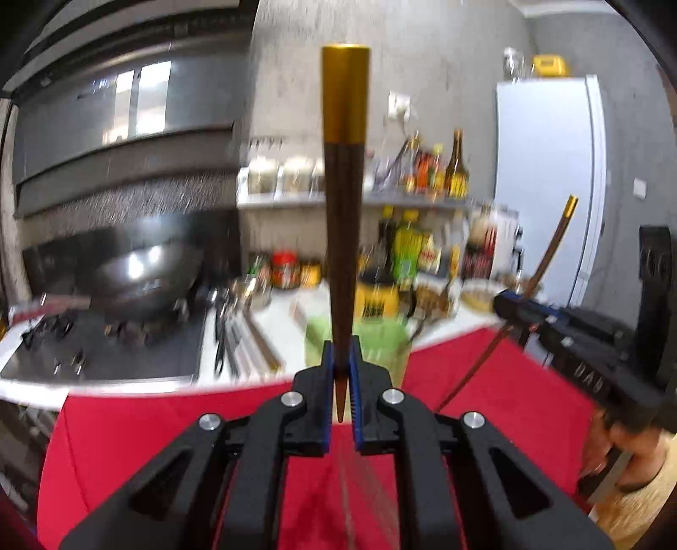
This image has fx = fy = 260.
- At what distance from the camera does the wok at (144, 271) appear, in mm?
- Around 565 millimeters
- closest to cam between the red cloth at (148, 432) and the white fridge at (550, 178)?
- The red cloth
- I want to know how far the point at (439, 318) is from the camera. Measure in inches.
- Around 25.6 inches
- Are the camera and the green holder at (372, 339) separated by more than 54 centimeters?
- No
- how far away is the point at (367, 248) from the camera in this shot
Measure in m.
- Around 0.833 meters
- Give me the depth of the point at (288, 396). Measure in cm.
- Around 7.8 centimeters
